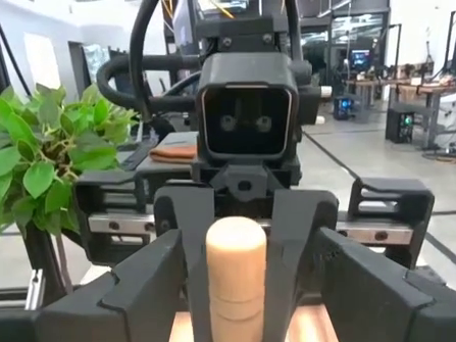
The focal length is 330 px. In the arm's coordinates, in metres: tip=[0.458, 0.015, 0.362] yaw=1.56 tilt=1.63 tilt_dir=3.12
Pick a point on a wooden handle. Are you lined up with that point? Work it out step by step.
Wooden handle: at (237, 240)
Where the gripper would land if it went straight down: (252, 306)
Offset right in the image ≈ -0.005 m
Offset up in the image ≈ -0.020 m (as if seen from straight overhead; perspective puts the point's pixel above the landing spot)
Image right, in the arm's axes = (cos(yaw), sin(yaw)) = (cos(1.56), sin(1.56)) = (0.011, 1.000)
Image up, in the arm's axes = (-sin(yaw), cos(yaw)) = (-1.000, 0.011)
Move = offset right · image right + offset up · image up = -0.005 · (0.011, 1.000) + (-0.020) · (-1.000, 0.011) = (0.020, -0.005) m
New position = tip + move = (0.458, 0.015) + (0.020, -0.005) = (0.478, 0.010) m
Length of the move = √(0.020² + (-0.005)²) = 0.021 m
Lined up (within 0.02 m)? 0.021 ≥ 0.02, so no
